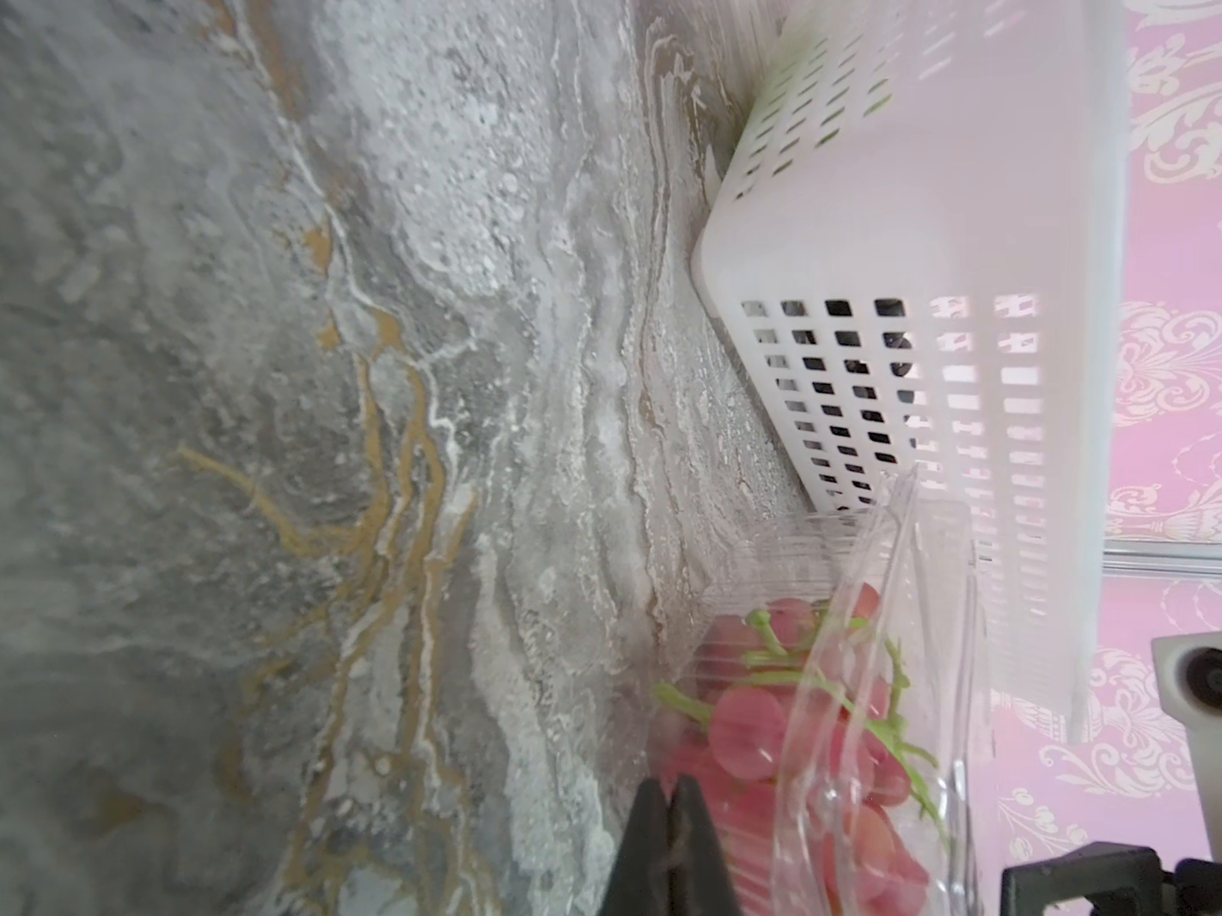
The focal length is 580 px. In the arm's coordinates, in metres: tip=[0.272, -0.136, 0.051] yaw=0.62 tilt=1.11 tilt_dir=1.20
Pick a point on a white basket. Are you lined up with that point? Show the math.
White basket: pixel (908, 257)
Spot straight below the gripper: (497, 751)
Error right in the picture ≈ 0.057 m
Error up in the picture ≈ 0.099 m
Picture right, in the arm's axes = (cos(yaw), sin(yaw)) = (cos(0.62), sin(0.62)) = (0.814, 0.581)
Picture up, in the arm's axes = (-sin(yaw), cos(yaw)) = (-0.581, 0.814)
Move = error right * picture right + error up * picture up = 0.057 * (0.814, 0.581) + 0.099 * (-0.581, 0.814) = (-0.011, 0.114) m
Target = tip + move = (0.272, -0.136) + (-0.011, 0.114) = (0.261, -0.022) m
Length of the move = sqrt((-0.011)^2 + 0.114^2) = 0.115 m
Lined up (within 0.02 m)? 0.115 >= 0.02, so no
